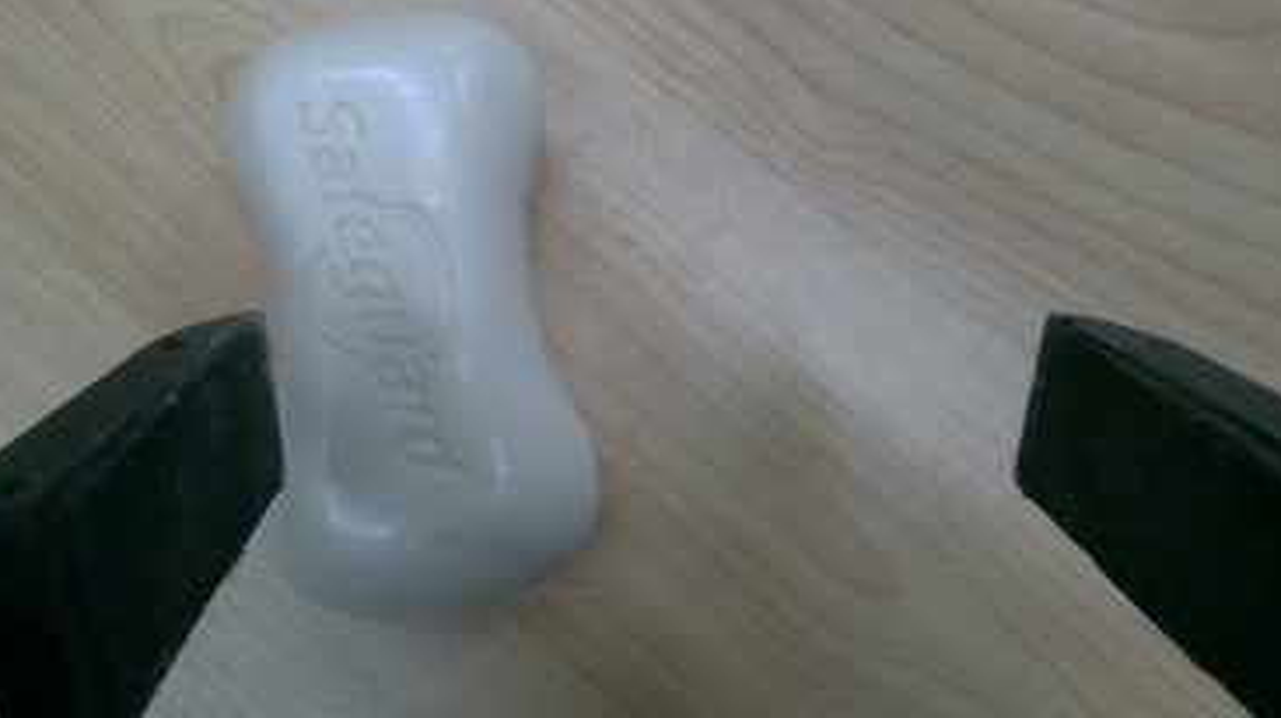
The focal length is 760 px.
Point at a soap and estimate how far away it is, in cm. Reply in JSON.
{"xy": [411, 351], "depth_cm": 10.6}
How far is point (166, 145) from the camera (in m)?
0.142
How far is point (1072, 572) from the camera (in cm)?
13.0
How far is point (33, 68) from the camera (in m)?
0.144
